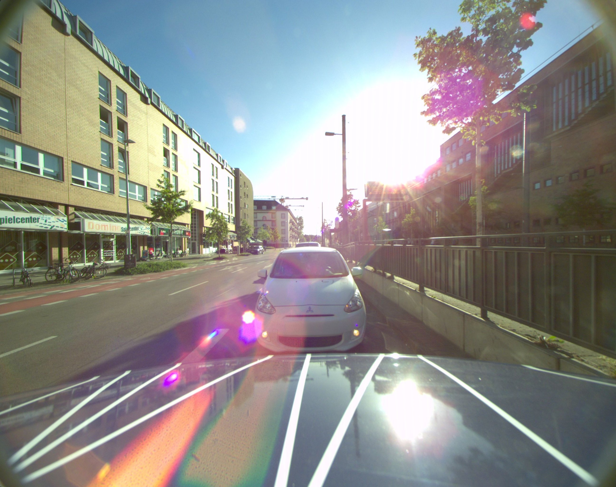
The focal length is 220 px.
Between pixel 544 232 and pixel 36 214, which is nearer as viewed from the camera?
pixel 36 214

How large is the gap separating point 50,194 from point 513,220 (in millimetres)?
46665

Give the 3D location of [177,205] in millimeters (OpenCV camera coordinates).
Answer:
(-11066, -3371, 18193)

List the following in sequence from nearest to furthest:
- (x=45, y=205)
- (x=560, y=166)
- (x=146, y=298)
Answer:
(x=146, y=298), (x=45, y=205), (x=560, y=166)

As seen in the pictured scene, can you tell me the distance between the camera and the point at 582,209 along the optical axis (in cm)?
1888

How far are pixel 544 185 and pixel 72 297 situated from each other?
1597 inches

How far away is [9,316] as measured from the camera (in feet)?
19.1

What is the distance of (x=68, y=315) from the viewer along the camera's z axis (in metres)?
5.76

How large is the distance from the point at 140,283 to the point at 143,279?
1.80 metres

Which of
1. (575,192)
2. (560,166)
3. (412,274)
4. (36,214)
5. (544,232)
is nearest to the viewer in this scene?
(412,274)

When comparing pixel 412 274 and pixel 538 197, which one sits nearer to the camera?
pixel 412 274

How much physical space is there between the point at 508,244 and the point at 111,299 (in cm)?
4059

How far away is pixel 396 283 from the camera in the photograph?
17.8 feet

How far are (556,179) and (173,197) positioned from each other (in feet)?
128

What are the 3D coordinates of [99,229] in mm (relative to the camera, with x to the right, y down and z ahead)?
(-16856, -1336, 17362)

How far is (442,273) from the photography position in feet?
10.7

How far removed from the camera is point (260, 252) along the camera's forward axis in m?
40.9

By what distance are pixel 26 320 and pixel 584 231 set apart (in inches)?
1486

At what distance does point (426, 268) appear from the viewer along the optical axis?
368 cm

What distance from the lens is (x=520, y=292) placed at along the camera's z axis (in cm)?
204

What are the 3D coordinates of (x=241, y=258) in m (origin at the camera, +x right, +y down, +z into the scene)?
(-9.28, 1.72, 29.79)

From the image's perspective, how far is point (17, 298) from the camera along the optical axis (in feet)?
27.2

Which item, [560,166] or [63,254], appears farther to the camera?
[560,166]
